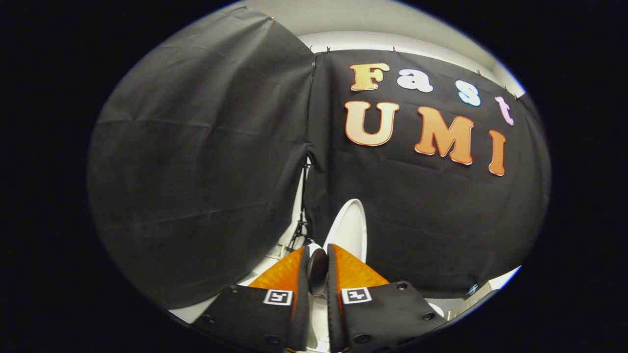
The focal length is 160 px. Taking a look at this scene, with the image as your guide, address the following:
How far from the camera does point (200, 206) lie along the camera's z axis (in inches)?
20.70

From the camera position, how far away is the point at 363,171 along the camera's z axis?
1.00 metres

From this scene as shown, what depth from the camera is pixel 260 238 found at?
881 millimetres

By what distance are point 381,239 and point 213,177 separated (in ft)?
3.51

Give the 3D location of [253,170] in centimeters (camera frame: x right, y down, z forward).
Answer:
(-33.7, -7.4, 77.4)

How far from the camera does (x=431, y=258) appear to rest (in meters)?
0.79

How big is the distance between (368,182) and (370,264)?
0.71 m

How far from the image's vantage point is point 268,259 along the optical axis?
1.07 m

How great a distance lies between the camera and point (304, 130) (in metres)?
1.12

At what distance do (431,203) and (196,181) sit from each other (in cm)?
119.7

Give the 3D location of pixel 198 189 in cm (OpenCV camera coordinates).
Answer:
(-48.1, 2.7, 51.0)

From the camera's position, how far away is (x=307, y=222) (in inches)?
51.79

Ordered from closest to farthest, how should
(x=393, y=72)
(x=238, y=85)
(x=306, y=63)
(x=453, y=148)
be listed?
(x=238, y=85) → (x=453, y=148) → (x=393, y=72) → (x=306, y=63)

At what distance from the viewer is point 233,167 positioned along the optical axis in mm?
662

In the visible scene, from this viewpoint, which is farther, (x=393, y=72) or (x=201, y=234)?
(x=393, y=72)

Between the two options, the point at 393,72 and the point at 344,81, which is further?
the point at 344,81

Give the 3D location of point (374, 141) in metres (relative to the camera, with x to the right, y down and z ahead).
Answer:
(0.350, -0.301, 0.944)

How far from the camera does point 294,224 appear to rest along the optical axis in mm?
1284

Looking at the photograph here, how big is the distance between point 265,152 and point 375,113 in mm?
740

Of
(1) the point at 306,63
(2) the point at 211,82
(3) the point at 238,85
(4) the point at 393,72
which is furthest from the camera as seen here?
(1) the point at 306,63

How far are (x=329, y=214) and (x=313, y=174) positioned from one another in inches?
14.82

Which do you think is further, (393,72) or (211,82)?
(393,72)

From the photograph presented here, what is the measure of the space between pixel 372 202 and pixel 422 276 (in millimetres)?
802
